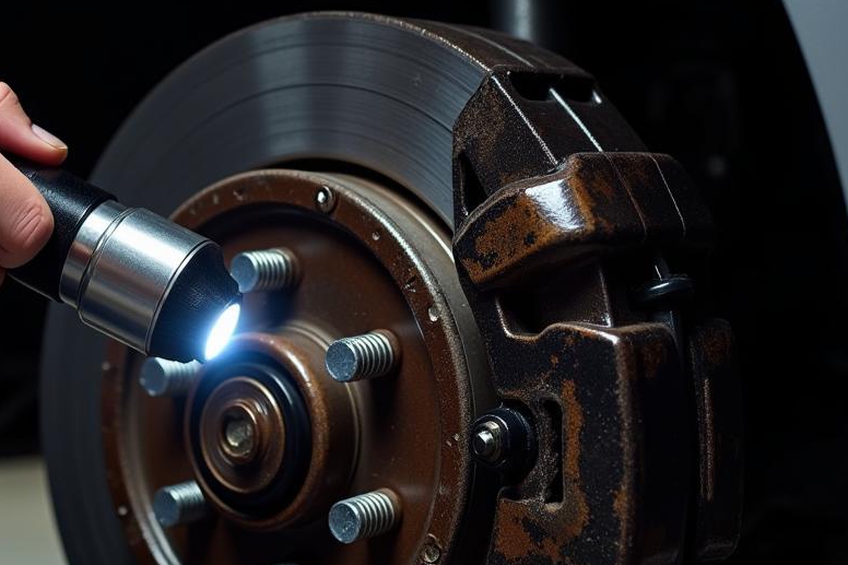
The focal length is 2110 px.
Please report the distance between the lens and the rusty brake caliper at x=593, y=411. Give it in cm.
73.3 centimetres
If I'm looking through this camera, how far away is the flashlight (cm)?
77.9 centimetres
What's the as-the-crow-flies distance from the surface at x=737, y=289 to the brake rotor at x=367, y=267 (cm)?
34.2 centimetres
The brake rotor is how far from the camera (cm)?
82.8 centimetres
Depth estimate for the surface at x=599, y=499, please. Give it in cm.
73.3 centimetres
